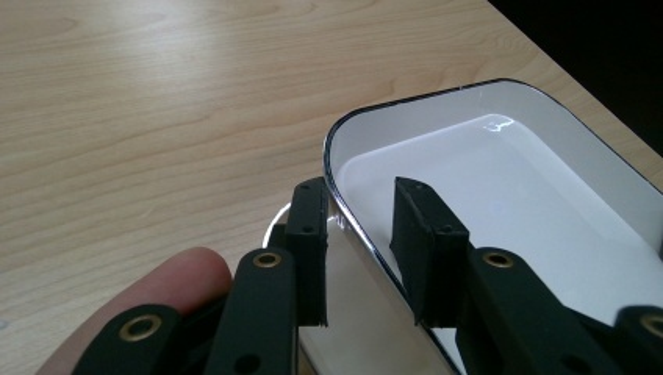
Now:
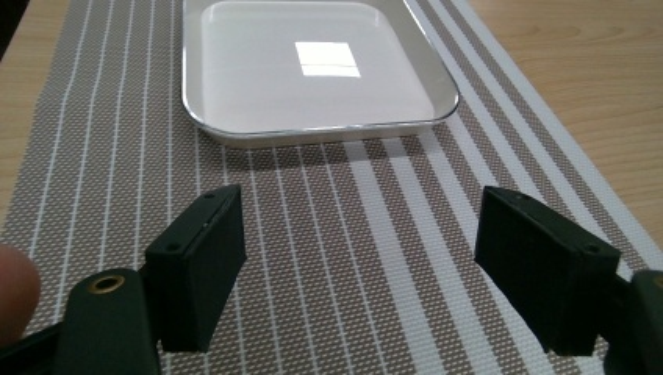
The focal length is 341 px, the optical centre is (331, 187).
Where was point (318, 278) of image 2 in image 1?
out of view
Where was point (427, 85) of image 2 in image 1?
out of view
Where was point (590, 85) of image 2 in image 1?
[9, 119]
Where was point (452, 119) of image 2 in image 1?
out of view
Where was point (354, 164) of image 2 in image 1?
out of view
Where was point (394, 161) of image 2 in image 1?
out of view
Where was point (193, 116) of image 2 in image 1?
out of view
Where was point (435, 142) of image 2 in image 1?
out of view
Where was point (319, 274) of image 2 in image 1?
out of view
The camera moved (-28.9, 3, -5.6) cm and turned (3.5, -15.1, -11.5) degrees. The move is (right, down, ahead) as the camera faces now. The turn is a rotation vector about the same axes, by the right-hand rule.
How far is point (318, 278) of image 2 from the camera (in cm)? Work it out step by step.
Same point in image 1: out of view, so can't triangulate
Depth by eye ≈ 14.3 cm
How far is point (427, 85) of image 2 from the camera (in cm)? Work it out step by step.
Same point in image 1: out of view, so can't triangulate
Depth by eye ≈ 21.7 cm
